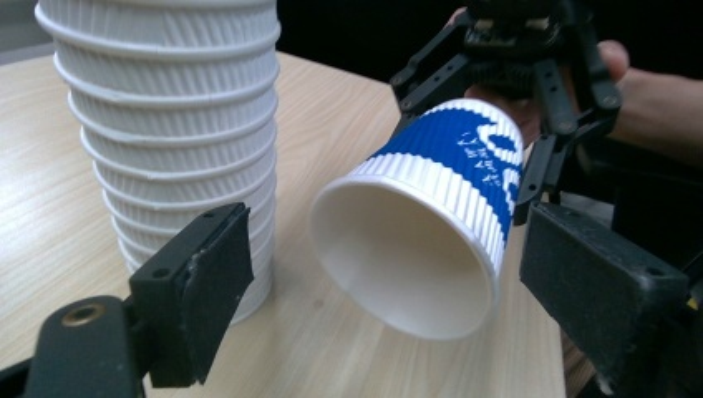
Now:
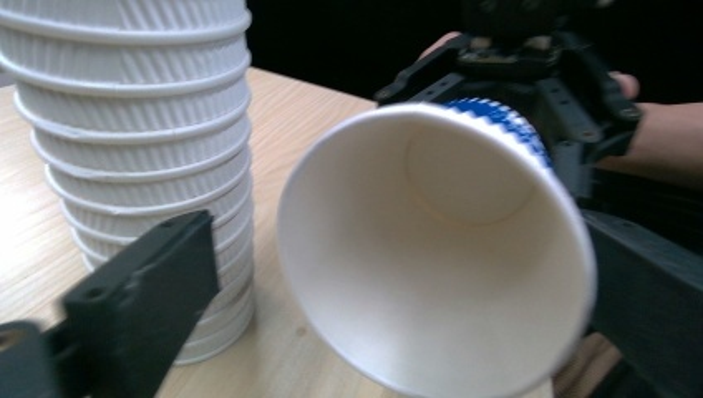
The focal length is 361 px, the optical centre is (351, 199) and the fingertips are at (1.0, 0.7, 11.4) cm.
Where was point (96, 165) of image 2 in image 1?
[134, 128]
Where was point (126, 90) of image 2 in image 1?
[168, 53]
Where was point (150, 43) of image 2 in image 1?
[191, 5]
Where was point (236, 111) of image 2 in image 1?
[266, 81]
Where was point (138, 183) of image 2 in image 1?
[173, 148]
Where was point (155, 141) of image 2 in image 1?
[191, 106]
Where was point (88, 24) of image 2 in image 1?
out of view
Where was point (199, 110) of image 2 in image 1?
[234, 76]
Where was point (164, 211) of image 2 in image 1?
[197, 177]
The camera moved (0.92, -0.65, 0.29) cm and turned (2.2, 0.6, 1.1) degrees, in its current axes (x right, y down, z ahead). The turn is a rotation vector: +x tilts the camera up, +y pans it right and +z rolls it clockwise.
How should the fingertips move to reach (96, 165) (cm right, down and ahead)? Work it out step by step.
Match in image 1: (134, 128)
Lens distortion: small
With the camera's turn undone = (134, 128) rotated by (-2.2, -0.6, -1.1) degrees = (129, 146)
Shift in x = 129 − 96 = 33 px
Pixels from centre = 129 − 351 = -222 px
Depth = (focal length × move right − pixels from centre × move ahead) / shift = (361 × 0.92 − (-222) × 0.29) / 33 = (332.12 − (-64.38)) / 33 = 396.5 / 33 = 12.0 cm
Right of the camera = (x − centre x) × depth / focal length = (96 − 351) × 12.0 / 361 = -8.5 cm
Down from the camera = (y − centre y) × depth / focal length = (165 − 199) × 12.0 / 361 = -1.1 cm
From the fingertips = (right, down, depth) − fingertips = (-8.5, -1.1, 12.0) − (1.0, 0.7, 11.4) = (-9.5, -1.8, 0.6) cm
Between the fingers? no
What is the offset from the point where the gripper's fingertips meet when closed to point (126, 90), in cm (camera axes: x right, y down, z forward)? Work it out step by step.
Match in image 1: (168, 53)
Lens distortion: small
With the camera's turn undone = (168, 53) rotated by (-2.2, -0.6, -1.1) degrees = (163, 72)
Shift in x = 163 − 126 = 37 px
Pixels from centre = 163 − 351 = -188 px
Depth = (focal length × move right − pixels from centre × move ahead) / shift = (361 × 0.92 − (-188) × 0.29) / 37 = (332.12 − (-54.52)) / 37 = 386.64 / 37 = 10.4 cm
Right of the camera = (x − centre x) × depth / focal length = (126 − 351) × 10.4 / 361 = -6.5 cm
Down from the camera = (y − centre y) × depth / focal length = (90 − 199) × 10.4 / 361 = -3.1 cm
From the fingertips = (right, down, depth) − fingertips = (-6.5, -3.1, 10.4) − (1.0, 0.7, 11.4) = (-7.5, -3.8, -1.0) cm
Between the fingers? no
